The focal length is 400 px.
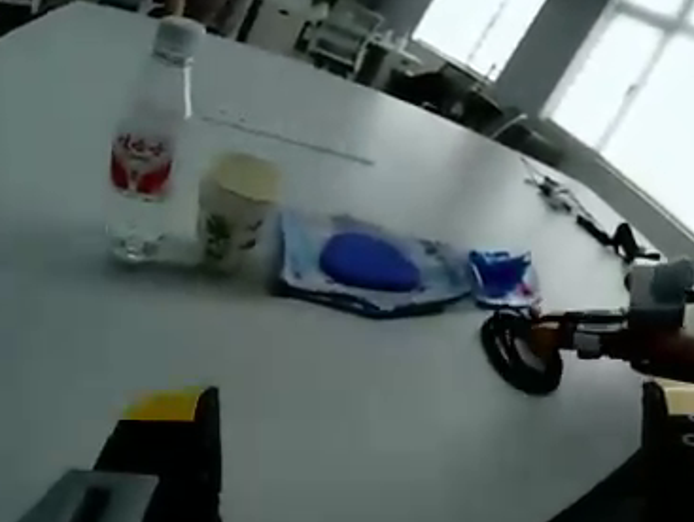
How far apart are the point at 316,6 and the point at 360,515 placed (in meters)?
3.64

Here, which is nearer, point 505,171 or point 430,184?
point 430,184

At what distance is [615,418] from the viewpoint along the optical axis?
1.172ft

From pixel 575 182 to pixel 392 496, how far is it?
190.0cm

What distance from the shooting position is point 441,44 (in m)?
3.58

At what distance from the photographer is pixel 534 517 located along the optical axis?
230mm

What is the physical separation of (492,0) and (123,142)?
3952mm

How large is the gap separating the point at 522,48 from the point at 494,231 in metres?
2.86

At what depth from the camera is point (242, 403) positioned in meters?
0.24

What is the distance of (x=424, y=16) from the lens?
3819 mm

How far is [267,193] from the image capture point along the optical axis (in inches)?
11.39

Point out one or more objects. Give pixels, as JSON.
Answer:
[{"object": "water bottle", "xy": [150, 165]}]

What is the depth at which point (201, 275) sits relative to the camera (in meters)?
0.31

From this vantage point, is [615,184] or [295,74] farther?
[615,184]

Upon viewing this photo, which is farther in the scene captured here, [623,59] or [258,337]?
[623,59]

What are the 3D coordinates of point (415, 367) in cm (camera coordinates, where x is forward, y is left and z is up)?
(32.4, -5.5, -9.0)

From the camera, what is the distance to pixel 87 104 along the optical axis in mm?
410

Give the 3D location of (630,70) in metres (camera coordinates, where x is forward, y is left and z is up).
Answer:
(1.955, -1.861, 1.259)
